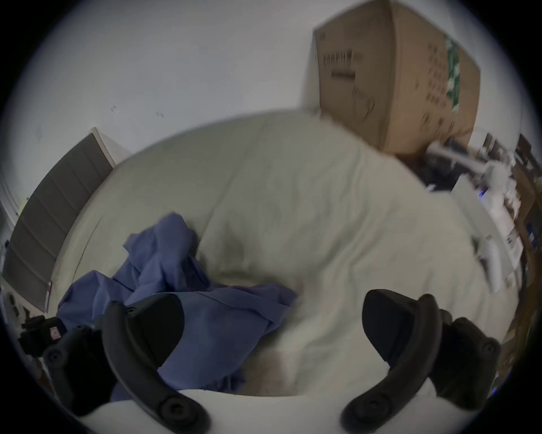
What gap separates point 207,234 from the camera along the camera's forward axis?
0.25 m

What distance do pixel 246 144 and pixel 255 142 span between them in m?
0.03

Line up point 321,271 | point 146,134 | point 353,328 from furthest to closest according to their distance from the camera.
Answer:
point 146,134, point 321,271, point 353,328

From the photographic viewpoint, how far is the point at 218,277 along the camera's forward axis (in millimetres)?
198

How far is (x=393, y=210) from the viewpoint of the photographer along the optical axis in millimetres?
229

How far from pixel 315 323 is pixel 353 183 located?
25.3 centimetres

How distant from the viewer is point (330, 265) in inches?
7.45

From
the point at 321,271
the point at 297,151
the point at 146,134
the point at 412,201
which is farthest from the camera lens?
the point at 146,134

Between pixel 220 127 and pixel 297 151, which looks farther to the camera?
pixel 220 127

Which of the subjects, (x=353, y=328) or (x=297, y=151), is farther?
(x=297, y=151)

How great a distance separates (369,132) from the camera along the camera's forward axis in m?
0.39

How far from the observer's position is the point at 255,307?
131 mm

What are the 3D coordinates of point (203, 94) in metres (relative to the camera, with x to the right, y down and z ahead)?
(-0.360, -0.660, 0.651)

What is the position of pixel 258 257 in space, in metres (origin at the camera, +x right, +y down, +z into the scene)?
(-0.016, 0.054, 0.210)

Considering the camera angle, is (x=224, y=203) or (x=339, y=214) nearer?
(x=339, y=214)

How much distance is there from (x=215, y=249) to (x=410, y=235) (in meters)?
0.31

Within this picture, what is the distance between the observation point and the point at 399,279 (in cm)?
15.6

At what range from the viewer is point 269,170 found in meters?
0.34

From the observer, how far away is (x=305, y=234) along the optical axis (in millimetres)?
224

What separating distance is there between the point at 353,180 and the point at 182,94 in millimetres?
941

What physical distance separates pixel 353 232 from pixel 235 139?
0.48m

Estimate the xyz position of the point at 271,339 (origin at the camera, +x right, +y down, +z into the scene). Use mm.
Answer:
(1, 132, 142)

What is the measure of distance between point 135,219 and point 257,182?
326mm
